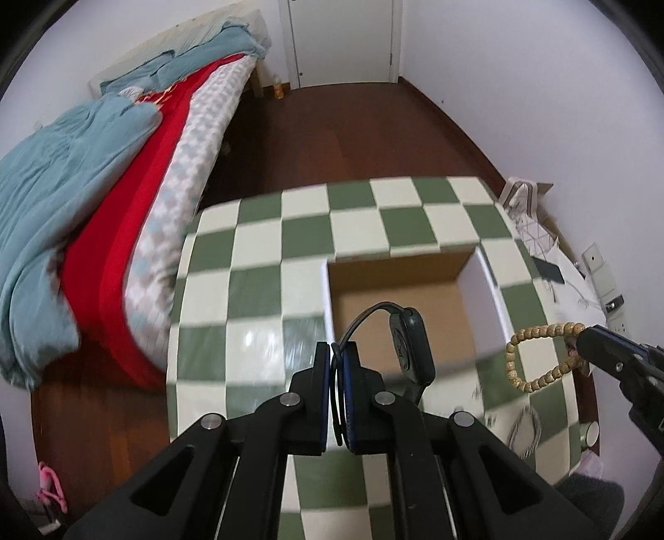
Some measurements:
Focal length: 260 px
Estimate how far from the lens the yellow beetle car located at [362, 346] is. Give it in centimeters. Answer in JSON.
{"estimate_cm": null}
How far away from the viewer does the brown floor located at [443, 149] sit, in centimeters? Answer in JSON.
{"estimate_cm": 119.6}
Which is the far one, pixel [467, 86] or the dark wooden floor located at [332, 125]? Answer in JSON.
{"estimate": "dark wooden floor located at [332, 125]"}
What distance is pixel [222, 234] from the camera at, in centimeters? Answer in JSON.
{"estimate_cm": 37.8}
